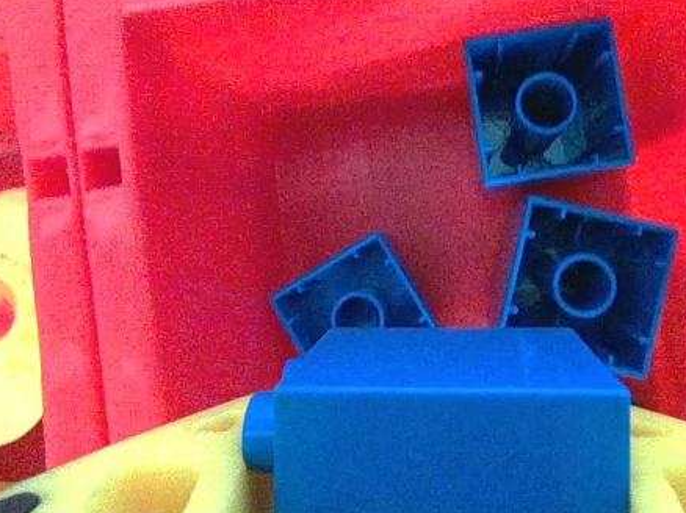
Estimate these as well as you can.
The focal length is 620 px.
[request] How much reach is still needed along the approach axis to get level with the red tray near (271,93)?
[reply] I'd say 8.2 centimetres.
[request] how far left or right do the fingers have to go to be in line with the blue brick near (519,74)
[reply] It comes to 2.3 centimetres right.
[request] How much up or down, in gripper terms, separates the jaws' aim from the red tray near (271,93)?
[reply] The red tray near (271,93) is 2.9 centimetres up.
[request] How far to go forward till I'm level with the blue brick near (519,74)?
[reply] Something like 7.3 centimetres.
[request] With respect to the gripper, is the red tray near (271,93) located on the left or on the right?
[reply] Left, as far as I can tell.
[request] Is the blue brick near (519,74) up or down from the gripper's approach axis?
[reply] You'd move up.
